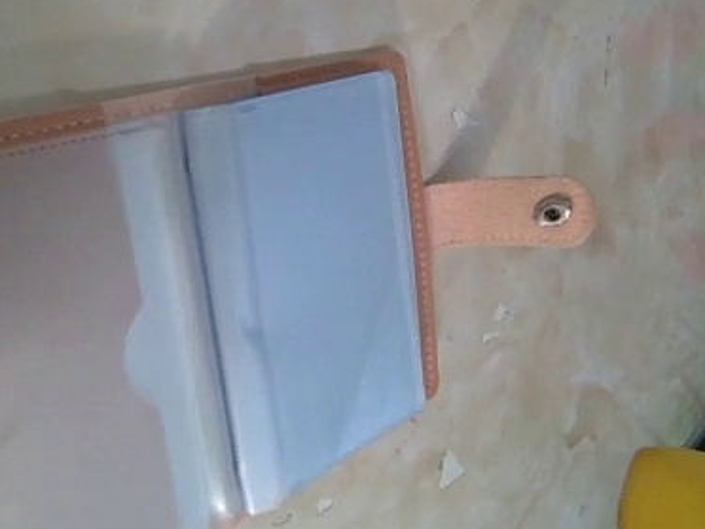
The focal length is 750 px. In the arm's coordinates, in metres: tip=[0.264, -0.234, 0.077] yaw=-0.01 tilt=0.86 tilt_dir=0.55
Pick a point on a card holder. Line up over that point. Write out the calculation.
Card holder: pixel (126, 355)
Spot straight below the gripper: (32, 391)
Error right in the image ≈ 0.019 m
Error up in the image ≈ 0.004 m
Image right, in the arm's axes = (cos(yaw), sin(yaw)) = (cos(-0.01), sin(-0.01)) = (1.000, -0.010)
Image up, in the arm's axes = (-sin(yaw), cos(yaw)) = (0.010, 1.000)
Move = error right × image right + error up × image up = 0.019 × (1.000, -0.010) + 0.004 × (0.010, 1.000) = (0.019, 0.004) m
New position = tip + move = (0.264, -0.234) + (0.019, 0.004) = (0.283, -0.230) m
Distance to move = √(0.019² + 0.004²) = 0.019 m
Lined up to begin with (within 0.02 m)? 0.019 < 0.02, so yes
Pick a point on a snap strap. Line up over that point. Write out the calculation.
Snap strap: pixel (512, 213)
Spot straight below the gripper: (32, 391)
Error right in the image ≈ 0.149 m
Error up in the image ≈ 0.028 m
Image right, in the arm's axes = (cos(yaw), sin(yaw)) = (cos(-0.01), sin(-0.01)) = (1.000, -0.010)
Image up, in the arm's axes = (-sin(yaw), cos(yaw)) = (0.010, 1.000)
Move = error right × image right + error up × image up = 0.149 × (1.000, -0.010) + 0.028 × (0.010, 1.000) = (0.149, 0.027) m
New position = tip + move = (0.264, -0.234) + (0.149, 0.027) = (0.413, -0.207) m
Distance to move = √(0.149² + 0.027²) = 0.151 m
Lined up to begin with (within 0.02 m)? 0.151 ≥ 0.02, so no
